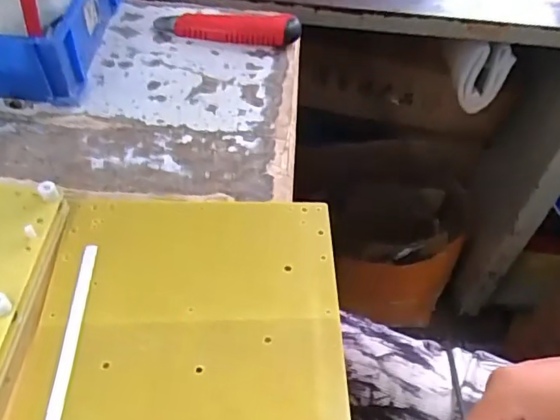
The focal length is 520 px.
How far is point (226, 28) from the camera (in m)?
0.524
